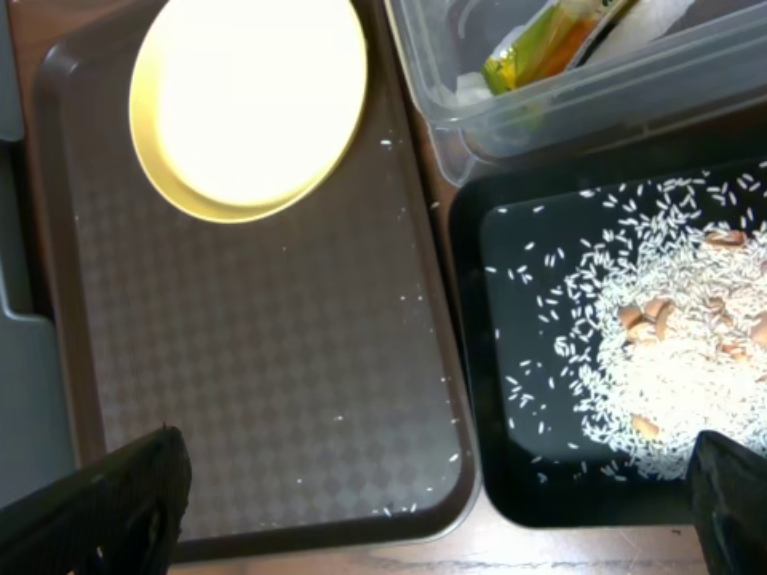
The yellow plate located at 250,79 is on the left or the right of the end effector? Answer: left
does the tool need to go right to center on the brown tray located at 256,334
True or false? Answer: false
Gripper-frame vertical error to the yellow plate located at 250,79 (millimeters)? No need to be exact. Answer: 52 up
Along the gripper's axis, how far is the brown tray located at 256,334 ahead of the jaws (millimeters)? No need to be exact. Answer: 239
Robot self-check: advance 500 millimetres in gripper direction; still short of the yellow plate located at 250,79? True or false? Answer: false
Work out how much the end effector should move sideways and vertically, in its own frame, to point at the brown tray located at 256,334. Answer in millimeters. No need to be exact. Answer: 123 left, then 108 down
